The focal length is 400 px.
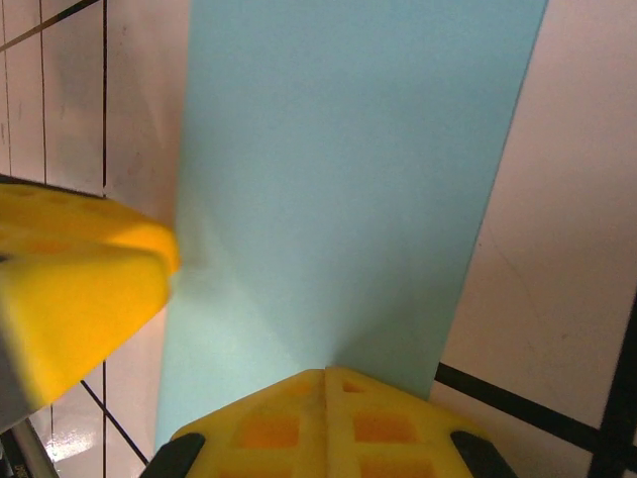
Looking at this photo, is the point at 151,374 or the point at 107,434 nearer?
the point at 151,374

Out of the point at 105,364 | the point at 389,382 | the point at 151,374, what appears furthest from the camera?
the point at 105,364

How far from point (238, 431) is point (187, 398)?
0.295 feet

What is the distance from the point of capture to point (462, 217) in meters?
0.07

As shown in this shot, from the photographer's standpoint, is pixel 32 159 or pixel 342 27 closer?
pixel 342 27

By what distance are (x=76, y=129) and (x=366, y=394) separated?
0.681 feet

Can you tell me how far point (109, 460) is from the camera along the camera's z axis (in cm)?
20.7

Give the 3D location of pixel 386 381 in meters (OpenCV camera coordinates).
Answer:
(0.015, 0.031, 0.086)

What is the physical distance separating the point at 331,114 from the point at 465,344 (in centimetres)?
5.6

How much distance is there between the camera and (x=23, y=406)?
86mm

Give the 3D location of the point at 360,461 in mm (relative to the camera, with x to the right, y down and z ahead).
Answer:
(6, 32, 57)

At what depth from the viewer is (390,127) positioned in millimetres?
81

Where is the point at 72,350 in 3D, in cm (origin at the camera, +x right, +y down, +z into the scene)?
(-5.6, 2.5, 8.9)

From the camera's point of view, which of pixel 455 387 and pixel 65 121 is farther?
pixel 65 121

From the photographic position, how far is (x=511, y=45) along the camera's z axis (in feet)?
0.21

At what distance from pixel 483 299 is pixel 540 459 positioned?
0.03 meters

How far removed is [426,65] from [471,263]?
3.8cm

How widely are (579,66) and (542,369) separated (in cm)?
4.7

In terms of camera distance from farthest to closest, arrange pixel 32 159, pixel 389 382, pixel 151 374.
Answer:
pixel 32 159 > pixel 151 374 > pixel 389 382

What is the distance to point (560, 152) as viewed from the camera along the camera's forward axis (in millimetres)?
61

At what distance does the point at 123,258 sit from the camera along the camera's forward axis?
9.8cm

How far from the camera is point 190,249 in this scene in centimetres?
13.7

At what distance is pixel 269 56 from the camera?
104 millimetres
